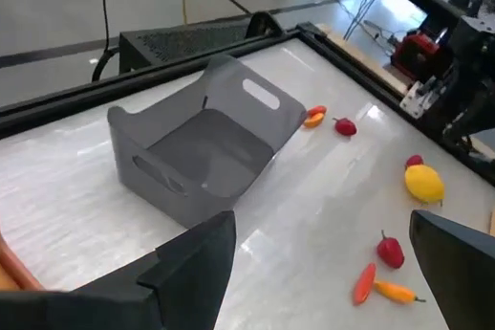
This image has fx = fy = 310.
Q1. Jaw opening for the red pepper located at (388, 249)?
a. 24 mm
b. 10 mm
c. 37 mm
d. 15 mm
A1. c.

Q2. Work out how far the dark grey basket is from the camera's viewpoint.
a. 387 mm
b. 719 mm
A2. a.

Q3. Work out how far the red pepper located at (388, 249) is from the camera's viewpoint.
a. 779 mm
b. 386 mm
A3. b.

